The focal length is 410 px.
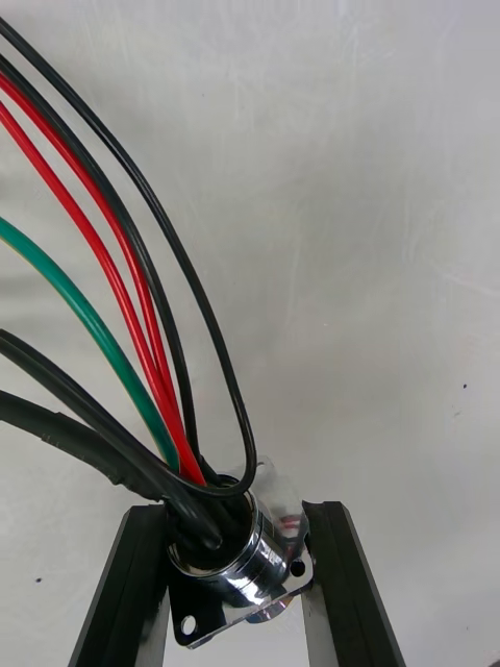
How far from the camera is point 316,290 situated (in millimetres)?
134

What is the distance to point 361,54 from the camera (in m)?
0.116

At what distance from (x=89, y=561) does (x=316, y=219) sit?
14.0 centimetres

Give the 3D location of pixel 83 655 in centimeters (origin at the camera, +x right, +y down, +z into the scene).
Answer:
(-2.7, 5.4, 6.7)

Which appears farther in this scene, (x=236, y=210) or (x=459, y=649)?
(x=459, y=649)

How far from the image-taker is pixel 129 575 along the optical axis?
0.270 ft

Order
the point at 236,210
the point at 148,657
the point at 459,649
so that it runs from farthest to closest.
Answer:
the point at 459,649, the point at 236,210, the point at 148,657

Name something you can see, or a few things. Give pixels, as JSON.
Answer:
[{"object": "harness", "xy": [100, 256]}]

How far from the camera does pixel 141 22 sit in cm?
10.0

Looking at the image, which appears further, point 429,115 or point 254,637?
point 254,637

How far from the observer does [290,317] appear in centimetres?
13.5

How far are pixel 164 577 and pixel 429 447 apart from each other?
123mm

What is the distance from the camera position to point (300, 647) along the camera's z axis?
0.609 feet

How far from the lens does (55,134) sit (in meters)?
0.081

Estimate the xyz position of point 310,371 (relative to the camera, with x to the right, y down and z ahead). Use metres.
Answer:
(0.022, 0.014, 0.143)

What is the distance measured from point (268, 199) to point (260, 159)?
11mm

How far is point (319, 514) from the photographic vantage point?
100 mm

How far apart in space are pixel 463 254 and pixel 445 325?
26mm
